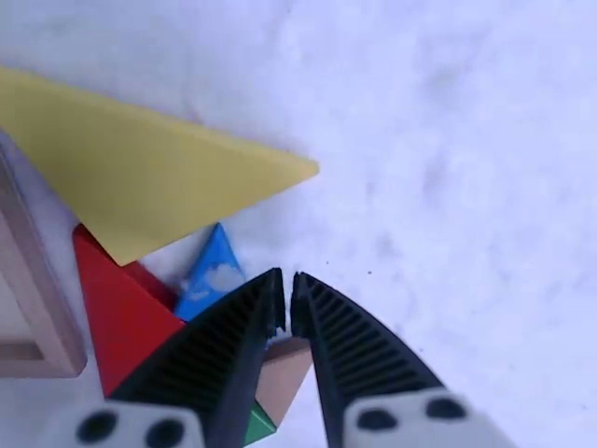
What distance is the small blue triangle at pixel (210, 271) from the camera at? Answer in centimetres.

13 centimetres

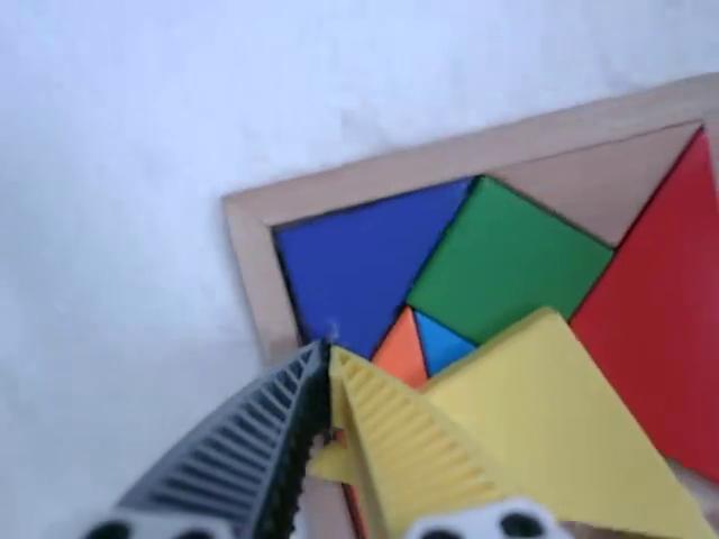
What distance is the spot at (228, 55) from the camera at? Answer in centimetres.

13 centimetres

